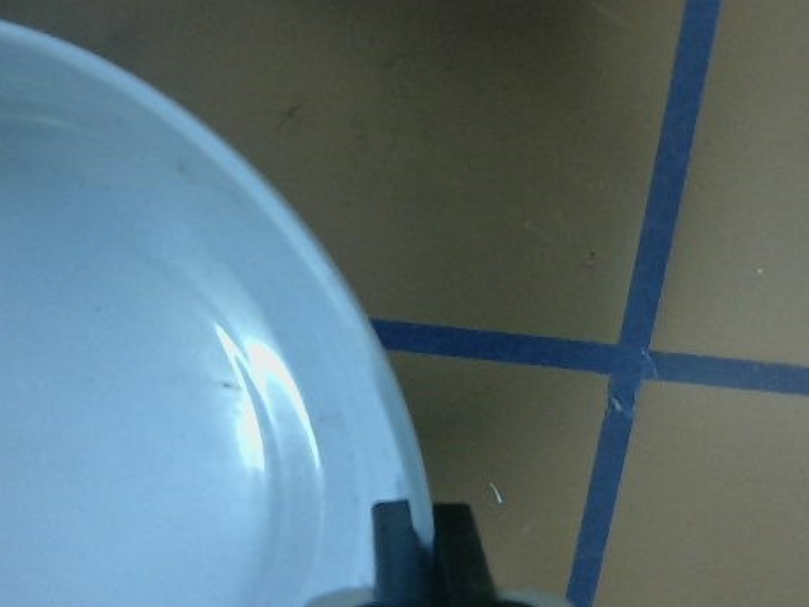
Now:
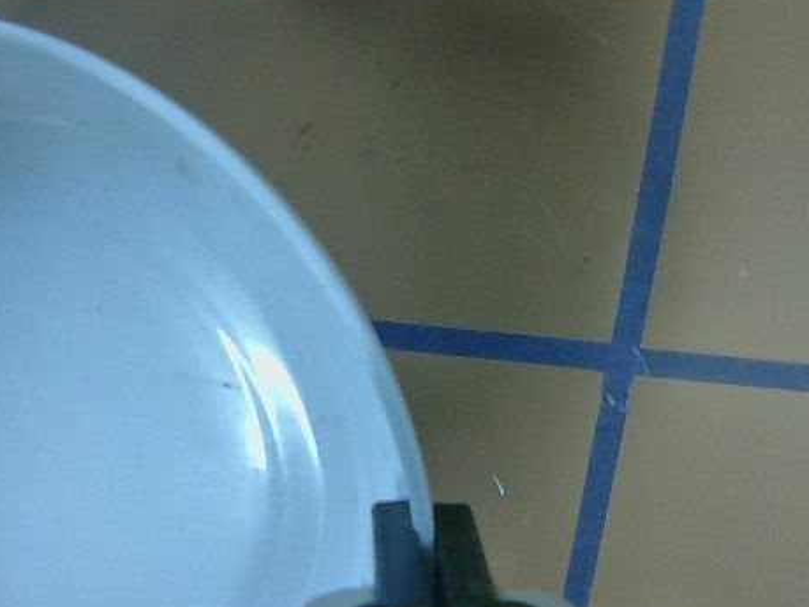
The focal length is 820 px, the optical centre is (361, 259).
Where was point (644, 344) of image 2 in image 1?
[653, 346]
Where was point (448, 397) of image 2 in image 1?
[443, 400]
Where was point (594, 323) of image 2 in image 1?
[601, 324]
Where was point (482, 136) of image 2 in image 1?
[482, 122]
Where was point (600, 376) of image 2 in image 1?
[605, 379]
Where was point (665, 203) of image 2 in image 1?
[678, 195]
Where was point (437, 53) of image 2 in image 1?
[435, 31]
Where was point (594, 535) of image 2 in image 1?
[597, 545]
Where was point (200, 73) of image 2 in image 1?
[178, 51]
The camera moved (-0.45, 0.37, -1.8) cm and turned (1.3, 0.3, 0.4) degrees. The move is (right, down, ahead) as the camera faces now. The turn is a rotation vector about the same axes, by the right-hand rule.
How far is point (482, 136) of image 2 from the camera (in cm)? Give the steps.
Match in image 1: (482, 122)
Lens distortion: small
Without the rotation = (482, 122) rotated by (-1.3, -0.3, -0.4) degrees = (476, 140)
Parallax in x = 476 - 482 = -6 px, too small to triangulate
Estimated depth ≈ 26.2 cm
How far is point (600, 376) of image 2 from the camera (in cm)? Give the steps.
Match in image 1: (605, 379)
Lens distortion: small
Without the rotation = (605, 379) rotated by (-1.3, -0.3, -0.4) degrees = (602, 396)
Parallax in y = 396 - 376 = 20 px
Pixels from centre = 396 - 259 = 137 px
Depth = (focal length * move down - pixels from centre * move ahead) / parallax = (820 * 0.37 - 137 * (-1.8)) / 20 = (303.4 - (-246.6)) / 20 = 550 / 20 = 27.5 cm
